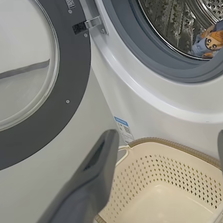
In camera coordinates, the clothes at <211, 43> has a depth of 44.9 cm.
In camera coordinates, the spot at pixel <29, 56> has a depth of 51.8 cm.
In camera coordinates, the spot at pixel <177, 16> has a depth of 56.7 cm.
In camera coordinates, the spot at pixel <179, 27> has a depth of 55.6 cm.
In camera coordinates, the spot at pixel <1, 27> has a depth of 47.7 cm.
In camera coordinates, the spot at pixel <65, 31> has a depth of 52.6 cm.
